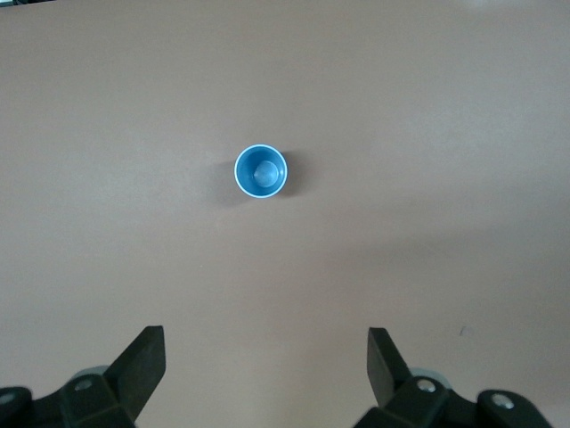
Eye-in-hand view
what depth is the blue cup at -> 0.590 m.
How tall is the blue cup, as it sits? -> 0.077 m.
